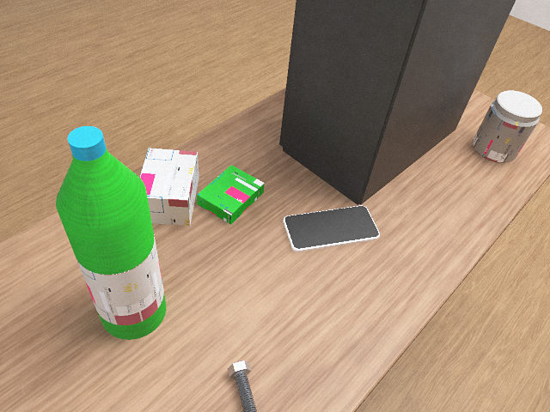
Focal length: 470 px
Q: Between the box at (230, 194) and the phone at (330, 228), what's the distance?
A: The direct distance between the box at (230, 194) and the phone at (330, 228) works out to 17.3 cm.
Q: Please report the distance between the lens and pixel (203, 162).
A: In camera coordinates, pixel (203, 162) has a depth of 86.1 cm.
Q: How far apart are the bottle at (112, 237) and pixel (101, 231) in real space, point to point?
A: Measured in 3D, the distance from the bottle at (112, 237) to pixel (101, 231) is 1.4 cm.
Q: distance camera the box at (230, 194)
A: The box at (230, 194) is at a depth of 77.9 cm.
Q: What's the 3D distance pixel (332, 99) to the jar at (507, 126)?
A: Going straight from pixel (332, 99) to the jar at (507, 126) covers 35.8 cm.
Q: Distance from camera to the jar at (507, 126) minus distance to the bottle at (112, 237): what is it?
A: The jar at (507, 126) is more remote from the camera than the bottle at (112, 237) by 39.7 cm.
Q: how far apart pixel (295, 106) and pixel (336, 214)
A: The estimated distance from pixel (336, 214) to pixel (295, 106) is 19.8 cm.
